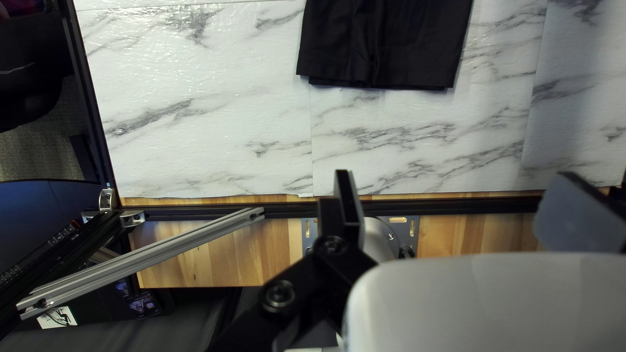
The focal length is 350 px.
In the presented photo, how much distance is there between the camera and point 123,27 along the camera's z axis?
45.8 cm

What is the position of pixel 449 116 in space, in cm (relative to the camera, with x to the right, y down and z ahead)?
(19.3, -8.5, 50.0)

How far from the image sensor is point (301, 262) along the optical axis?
0.350 feet

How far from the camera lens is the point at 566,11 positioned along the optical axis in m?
0.457

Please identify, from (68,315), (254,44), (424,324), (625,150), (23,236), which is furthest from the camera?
(68,315)

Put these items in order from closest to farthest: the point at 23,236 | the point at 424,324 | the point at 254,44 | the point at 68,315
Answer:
1. the point at 424,324
2. the point at 254,44
3. the point at 23,236
4. the point at 68,315

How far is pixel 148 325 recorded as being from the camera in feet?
3.255

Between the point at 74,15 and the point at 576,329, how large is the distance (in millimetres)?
585

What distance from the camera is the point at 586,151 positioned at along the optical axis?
51.8 cm

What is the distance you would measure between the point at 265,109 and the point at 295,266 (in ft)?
1.360

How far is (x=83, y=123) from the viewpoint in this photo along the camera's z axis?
1.400m

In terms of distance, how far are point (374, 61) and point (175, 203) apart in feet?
1.195

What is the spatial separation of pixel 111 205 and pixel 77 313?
27.40 inches

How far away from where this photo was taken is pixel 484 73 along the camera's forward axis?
18.97 inches

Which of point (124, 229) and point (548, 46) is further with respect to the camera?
point (124, 229)

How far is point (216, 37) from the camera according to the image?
1.521ft

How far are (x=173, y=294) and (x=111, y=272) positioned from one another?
0.674 meters

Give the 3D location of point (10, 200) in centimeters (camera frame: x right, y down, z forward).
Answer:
(-66.9, 5.5, 74.8)

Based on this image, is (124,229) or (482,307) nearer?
(482,307)

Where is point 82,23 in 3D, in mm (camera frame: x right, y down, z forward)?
(-308, -204, 456)

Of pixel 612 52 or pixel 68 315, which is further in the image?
pixel 68 315

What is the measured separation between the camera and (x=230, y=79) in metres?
0.481
